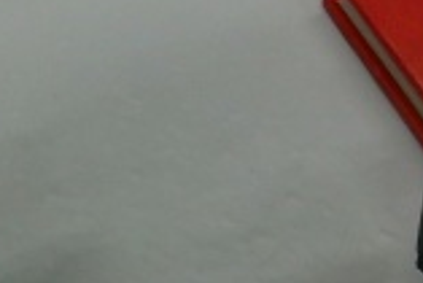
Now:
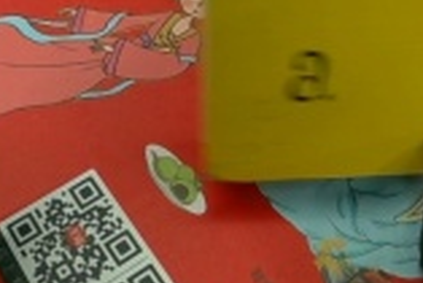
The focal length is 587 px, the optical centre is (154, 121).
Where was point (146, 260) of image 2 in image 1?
out of view
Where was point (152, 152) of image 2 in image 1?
out of view
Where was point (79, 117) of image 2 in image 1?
out of view
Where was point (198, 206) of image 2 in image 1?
out of view
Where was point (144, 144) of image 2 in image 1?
out of view
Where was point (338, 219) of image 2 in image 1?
out of view
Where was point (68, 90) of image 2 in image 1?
out of view
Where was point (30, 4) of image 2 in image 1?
out of view
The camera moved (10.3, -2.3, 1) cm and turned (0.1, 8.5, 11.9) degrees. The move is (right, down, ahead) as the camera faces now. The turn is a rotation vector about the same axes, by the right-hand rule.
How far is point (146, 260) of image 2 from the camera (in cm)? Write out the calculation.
In image 1: out of view, so can't triangulate
Depth by eye ~ 10.4 cm
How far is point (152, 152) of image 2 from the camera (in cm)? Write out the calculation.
In image 1: out of view, so can't triangulate
Depth by eye ~ 11.5 cm
